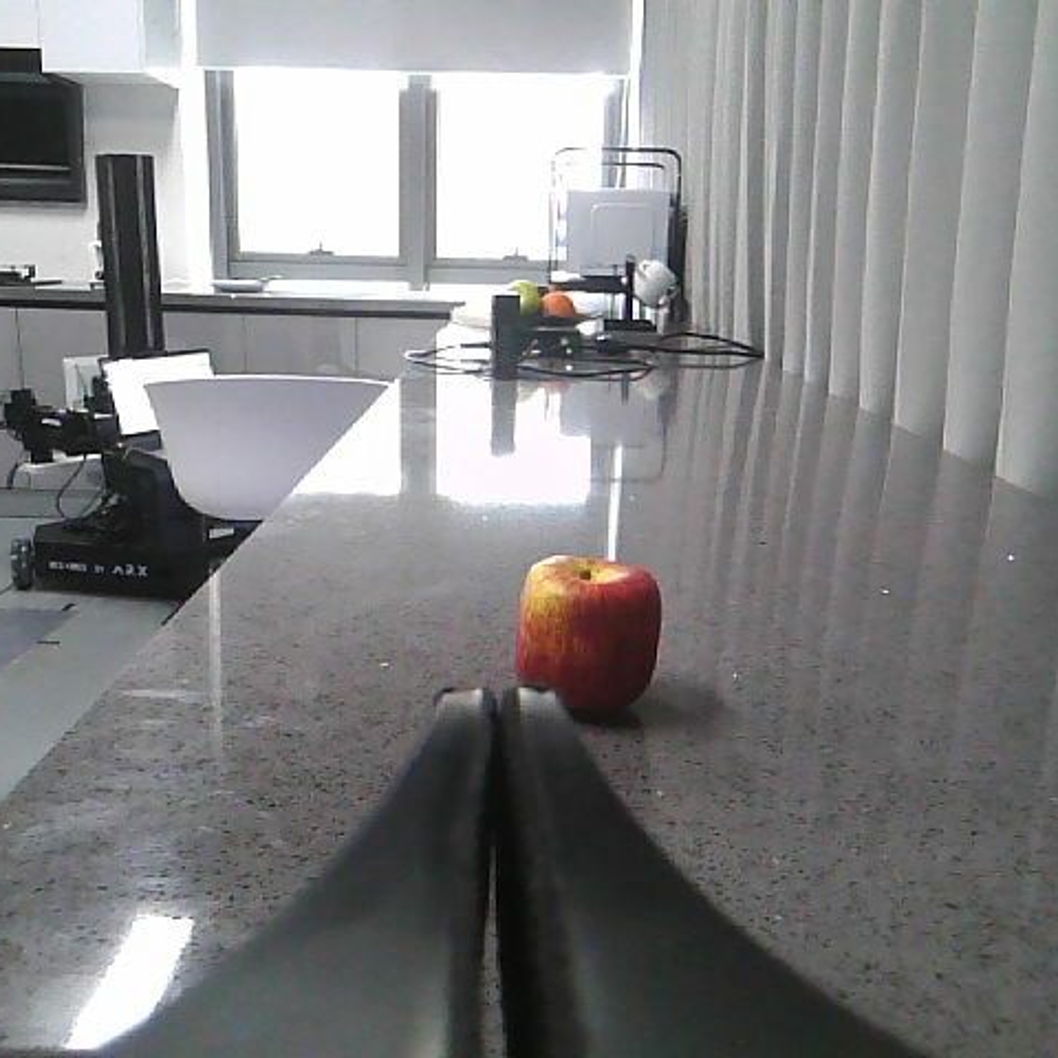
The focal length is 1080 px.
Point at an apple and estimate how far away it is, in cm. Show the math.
Position in the image: (587, 622)
Edge pixels: (578, 711), (596, 558)
Size in the image = sqrt((596 - 578)**2 + (711 - 558)**2) = 154 px
Real size ~ 7.3 cm
Depth = focal length * real size / size in the image = 1080 * 7.3 / 154 = 51.2 cm
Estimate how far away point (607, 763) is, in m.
0.46
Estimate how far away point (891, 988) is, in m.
0.33
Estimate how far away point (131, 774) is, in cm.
44.2
